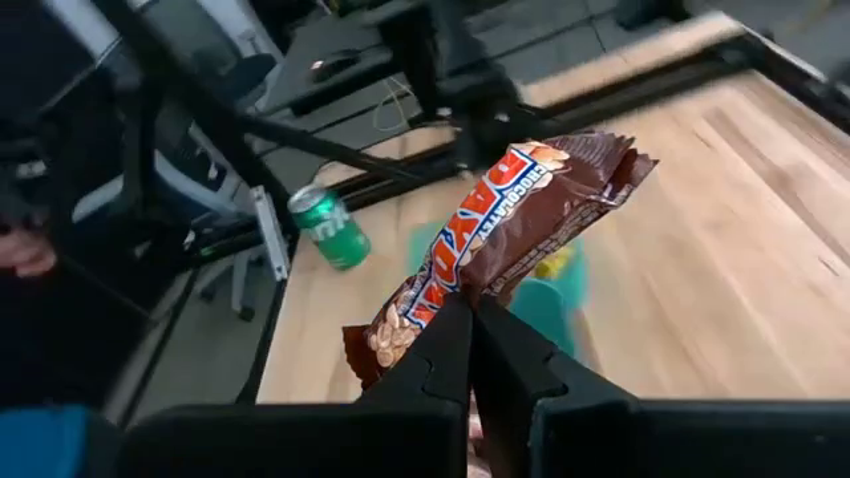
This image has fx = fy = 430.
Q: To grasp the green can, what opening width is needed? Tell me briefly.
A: About 6.0 cm across.
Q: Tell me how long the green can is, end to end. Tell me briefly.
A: 13.0 cm.
